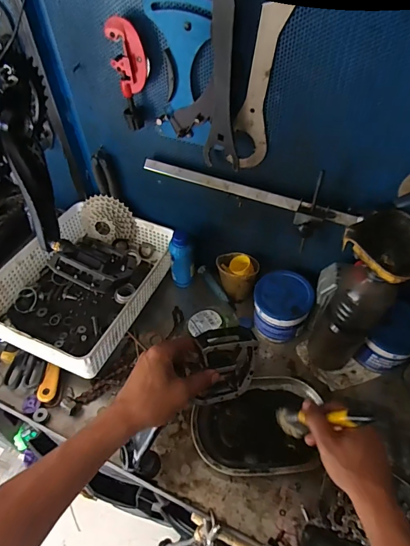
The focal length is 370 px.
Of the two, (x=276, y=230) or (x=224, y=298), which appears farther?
(x=224, y=298)

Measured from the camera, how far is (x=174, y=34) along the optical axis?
0.484 metres

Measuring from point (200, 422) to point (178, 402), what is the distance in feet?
0.673

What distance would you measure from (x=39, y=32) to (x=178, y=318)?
0.537 meters

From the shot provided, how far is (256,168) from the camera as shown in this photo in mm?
589

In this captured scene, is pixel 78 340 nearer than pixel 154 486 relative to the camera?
No

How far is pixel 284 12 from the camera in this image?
1.400ft

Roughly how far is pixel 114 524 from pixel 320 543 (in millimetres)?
977

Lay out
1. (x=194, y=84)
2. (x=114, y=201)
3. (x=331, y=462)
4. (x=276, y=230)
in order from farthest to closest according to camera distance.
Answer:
1. (x=114, y=201)
2. (x=276, y=230)
3. (x=194, y=84)
4. (x=331, y=462)

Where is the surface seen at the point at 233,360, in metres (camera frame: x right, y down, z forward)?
(0.037, 0.113, 0.485)

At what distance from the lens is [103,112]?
64.5 cm

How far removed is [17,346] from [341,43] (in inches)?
27.43

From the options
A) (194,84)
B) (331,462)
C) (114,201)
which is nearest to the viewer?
(331,462)

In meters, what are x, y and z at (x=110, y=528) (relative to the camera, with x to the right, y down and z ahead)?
(-0.307, 0.836, 1.220)

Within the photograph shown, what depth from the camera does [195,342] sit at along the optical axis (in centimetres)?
46.0

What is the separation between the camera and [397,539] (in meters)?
0.375

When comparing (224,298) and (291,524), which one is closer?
(291,524)

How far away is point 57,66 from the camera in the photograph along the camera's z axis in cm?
61.2

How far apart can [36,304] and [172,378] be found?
404mm

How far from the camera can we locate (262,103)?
511mm

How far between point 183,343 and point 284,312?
0.833 feet

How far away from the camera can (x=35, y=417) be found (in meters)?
0.625

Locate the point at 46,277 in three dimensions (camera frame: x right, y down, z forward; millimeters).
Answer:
(-319, 8, 754)
